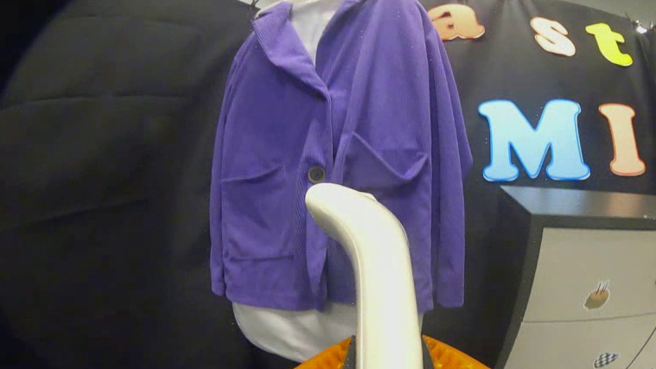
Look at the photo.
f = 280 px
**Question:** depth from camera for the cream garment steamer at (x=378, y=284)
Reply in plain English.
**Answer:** Somewhere near 4.8 in.

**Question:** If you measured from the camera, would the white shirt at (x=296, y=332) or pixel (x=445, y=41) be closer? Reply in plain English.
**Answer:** The white shirt at (x=296, y=332) sits closer.

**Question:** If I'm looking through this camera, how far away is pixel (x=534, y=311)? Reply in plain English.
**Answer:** That's 9.5 in.

